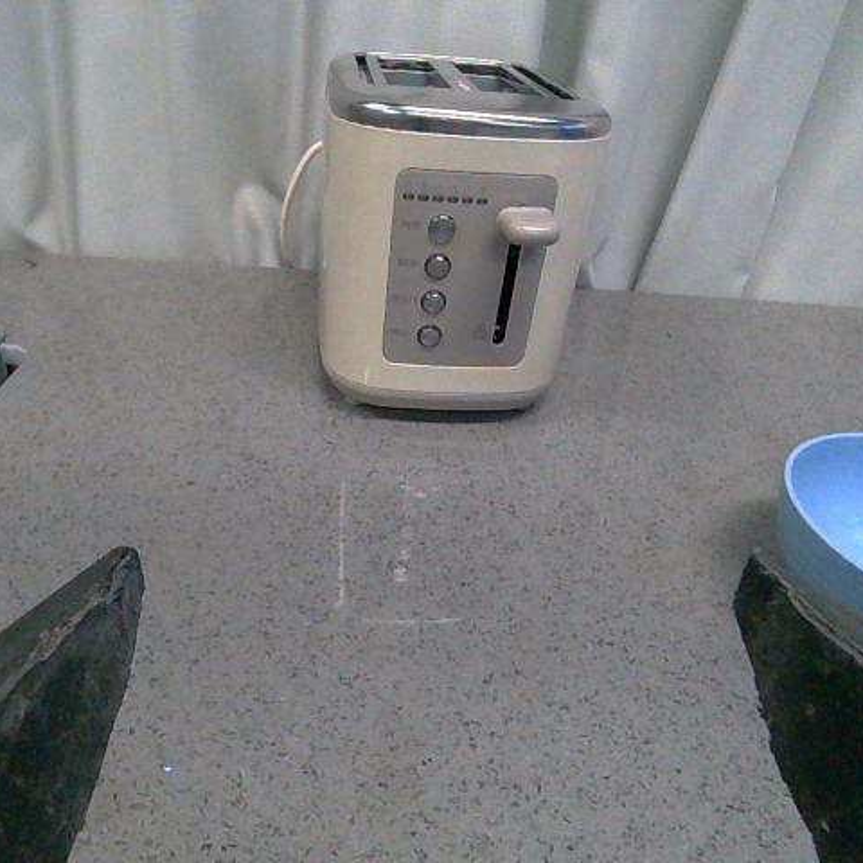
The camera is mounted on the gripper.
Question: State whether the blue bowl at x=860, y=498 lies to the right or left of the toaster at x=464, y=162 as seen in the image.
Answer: right

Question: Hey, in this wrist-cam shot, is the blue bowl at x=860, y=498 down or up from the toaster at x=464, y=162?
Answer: down

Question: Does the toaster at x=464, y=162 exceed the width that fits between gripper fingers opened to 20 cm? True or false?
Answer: false

